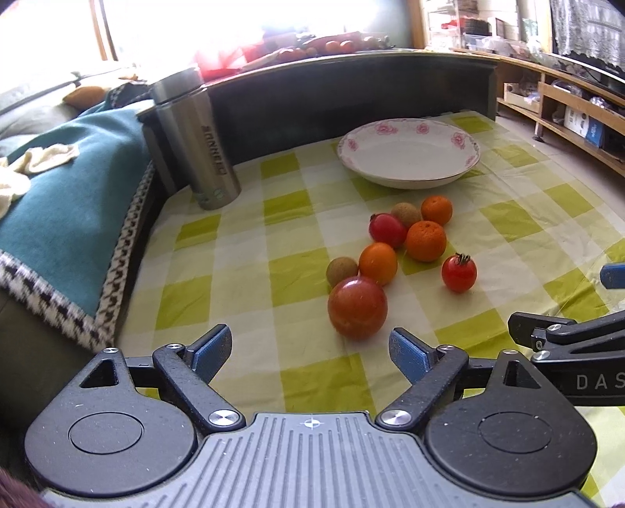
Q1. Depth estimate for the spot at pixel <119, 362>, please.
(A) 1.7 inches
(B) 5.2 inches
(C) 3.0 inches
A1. (C) 3.0 inches

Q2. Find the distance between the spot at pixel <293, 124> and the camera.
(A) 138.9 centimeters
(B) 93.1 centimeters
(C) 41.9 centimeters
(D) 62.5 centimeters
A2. (C) 41.9 centimeters

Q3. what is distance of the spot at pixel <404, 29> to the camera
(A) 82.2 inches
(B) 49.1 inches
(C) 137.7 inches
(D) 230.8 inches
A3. (A) 82.2 inches

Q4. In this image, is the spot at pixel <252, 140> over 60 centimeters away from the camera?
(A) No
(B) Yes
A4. (A) No

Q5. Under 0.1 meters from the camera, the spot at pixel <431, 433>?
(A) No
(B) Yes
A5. (B) Yes

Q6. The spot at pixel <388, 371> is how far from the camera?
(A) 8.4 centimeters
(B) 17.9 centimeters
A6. (B) 17.9 centimeters

